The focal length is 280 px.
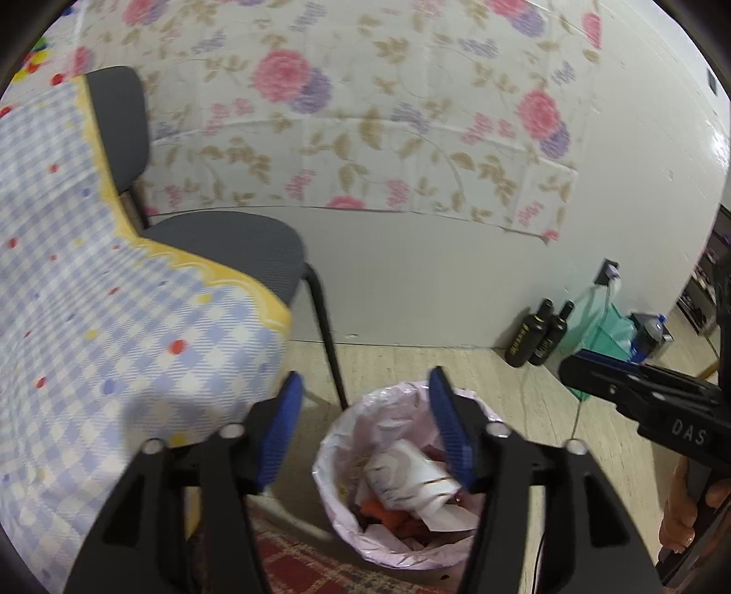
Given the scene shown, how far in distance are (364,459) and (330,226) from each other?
46.1 centimetres

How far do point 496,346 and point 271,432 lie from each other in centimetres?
89.1

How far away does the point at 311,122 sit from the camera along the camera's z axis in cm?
43.0

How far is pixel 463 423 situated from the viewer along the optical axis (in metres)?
0.080

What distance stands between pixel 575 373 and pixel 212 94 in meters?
0.661

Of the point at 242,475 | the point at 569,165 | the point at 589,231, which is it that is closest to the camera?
the point at 242,475

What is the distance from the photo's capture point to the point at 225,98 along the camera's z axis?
0.378 m

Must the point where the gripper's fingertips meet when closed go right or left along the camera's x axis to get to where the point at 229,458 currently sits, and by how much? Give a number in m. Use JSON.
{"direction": "left", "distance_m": 0.037}

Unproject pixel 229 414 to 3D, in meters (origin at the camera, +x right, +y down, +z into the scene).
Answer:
(-0.110, 0.085, 0.198)

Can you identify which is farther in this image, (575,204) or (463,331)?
(463,331)

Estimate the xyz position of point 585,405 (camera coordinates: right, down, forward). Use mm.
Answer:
(733, 323, 680)

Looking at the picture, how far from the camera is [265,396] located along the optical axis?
0.815 ft

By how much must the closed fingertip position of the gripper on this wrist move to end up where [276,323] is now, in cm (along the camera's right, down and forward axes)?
(-7.9, -2.2, 11.4)

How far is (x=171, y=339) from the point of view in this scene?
0.628 ft

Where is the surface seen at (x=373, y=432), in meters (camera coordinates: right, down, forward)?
(0.013, 0.193, 0.413)

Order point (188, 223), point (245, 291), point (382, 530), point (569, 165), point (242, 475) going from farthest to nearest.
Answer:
1. point (569, 165)
2. point (188, 223)
3. point (382, 530)
4. point (245, 291)
5. point (242, 475)

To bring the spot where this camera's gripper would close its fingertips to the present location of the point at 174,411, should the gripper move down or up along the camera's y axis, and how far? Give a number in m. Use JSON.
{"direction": "down", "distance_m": 0.039}

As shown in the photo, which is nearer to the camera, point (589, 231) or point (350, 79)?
point (350, 79)

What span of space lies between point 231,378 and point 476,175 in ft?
1.802

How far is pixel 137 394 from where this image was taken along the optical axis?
0.491 feet

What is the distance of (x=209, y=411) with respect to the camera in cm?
18.1

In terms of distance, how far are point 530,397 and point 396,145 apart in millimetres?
763

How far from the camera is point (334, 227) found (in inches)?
22.82

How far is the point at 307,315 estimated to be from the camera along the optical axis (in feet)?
2.452

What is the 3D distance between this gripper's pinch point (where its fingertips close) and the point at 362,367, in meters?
0.655

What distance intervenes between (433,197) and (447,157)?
0.091 m

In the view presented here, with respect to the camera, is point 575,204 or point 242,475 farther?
point 575,204
